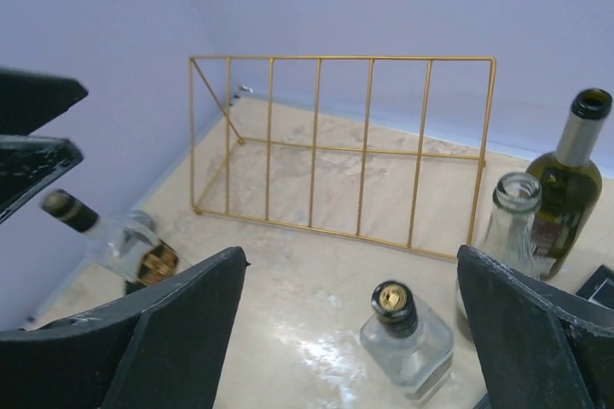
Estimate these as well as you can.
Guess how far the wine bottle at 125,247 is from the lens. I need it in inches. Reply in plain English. The wine bottle at 125,247 has a depth from the camera of 18 inches.
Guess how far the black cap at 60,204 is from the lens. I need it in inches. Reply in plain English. The black cap at 60,204 has a depth from the camera of 15 inches.
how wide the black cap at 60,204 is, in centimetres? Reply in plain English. The black cap at 60,204 measures 3 centimetres across.
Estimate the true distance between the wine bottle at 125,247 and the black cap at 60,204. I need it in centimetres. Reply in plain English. The segment joining the wine bottle at 125,247 and the black cap at 60,204 has a length of 9 centimetres.
